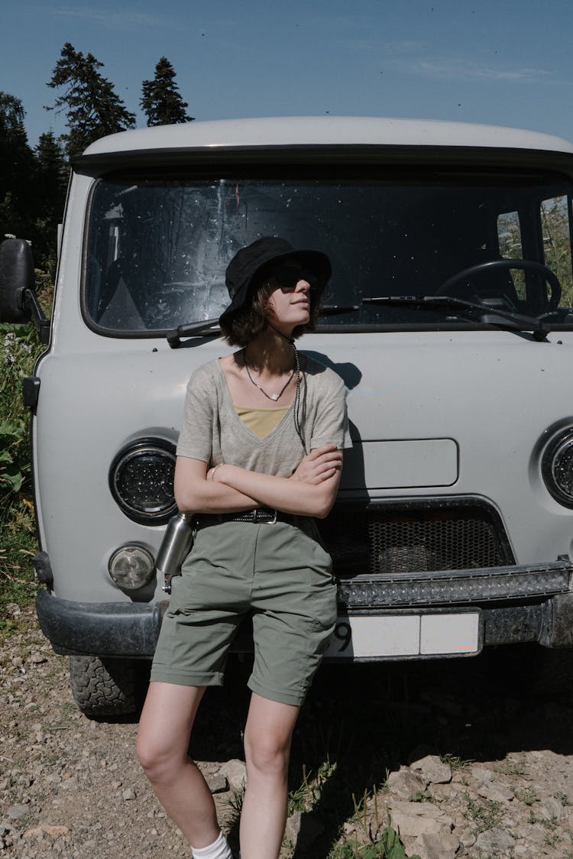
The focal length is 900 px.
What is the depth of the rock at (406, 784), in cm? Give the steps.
Edges: (386, 784), (426, 784)
True size ≈ 14.1 cm
Apparent size = 426 − 386 = 40 px
Distance = focal length × true size / apparent size = 900 × 14.1 / 40 = 317.2 cm
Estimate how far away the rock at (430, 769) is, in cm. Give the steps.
Edges: (410, 769), (451, 769)
True size ≈ 14.6 cm
Apparent size = 451 − 410 = 41 px
Distance = focal length × true size / apparent size = 900 × 14.6 / 41 = 320.5 cm
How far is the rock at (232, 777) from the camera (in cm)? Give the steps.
Edges: (235, 759), (235, 792)
True size ≈ 12.0 cm
Apparent size = 792 − 759 = 33 px
Distance = focal length × true size / apparent size = 900 × 12.0 / 33 = 327.3 cm
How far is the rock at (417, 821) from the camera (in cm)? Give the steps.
Edges: (390, 822), (452, 820)
True size ≈ 20.3 cm
Apparent size = √((452 − 390)² + (822 − 820)²) = 62 px
Distance = focal length × true size / apparent size = 900 × 20.3 / 62 = 294.7 cm
